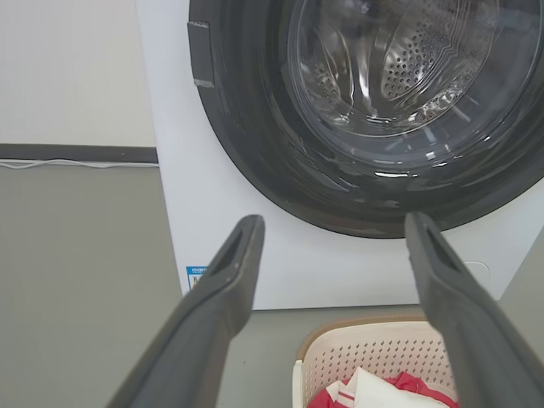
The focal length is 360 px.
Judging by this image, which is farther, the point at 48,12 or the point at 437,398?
the point at 48,12

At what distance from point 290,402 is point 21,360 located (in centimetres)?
41.6

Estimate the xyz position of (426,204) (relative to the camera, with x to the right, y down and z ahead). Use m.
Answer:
(0.214, 0.001, 0.470)

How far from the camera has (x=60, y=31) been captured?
36.50 inches

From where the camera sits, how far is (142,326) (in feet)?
2.179

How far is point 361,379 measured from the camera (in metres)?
0.475

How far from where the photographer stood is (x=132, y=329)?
661 mm

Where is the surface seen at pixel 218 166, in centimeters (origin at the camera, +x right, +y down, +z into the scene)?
(-6.7, -4.8, 47.2)

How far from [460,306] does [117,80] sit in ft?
3.601

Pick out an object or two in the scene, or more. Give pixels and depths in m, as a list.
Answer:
- basket (358, 361): 0.524 m

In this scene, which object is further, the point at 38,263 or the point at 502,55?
the point at 38,263

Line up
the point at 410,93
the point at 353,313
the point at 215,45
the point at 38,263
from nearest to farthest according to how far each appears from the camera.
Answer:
the point at 215,45
the point at 410,93
the point at 353,313
the point at 38,263

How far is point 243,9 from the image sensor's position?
0.347 m

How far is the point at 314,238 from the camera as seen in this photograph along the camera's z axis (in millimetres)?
546

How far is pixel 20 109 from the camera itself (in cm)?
107.1

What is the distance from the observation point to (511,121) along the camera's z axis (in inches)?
16.00

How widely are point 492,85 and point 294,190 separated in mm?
297

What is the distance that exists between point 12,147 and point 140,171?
39.7 cm
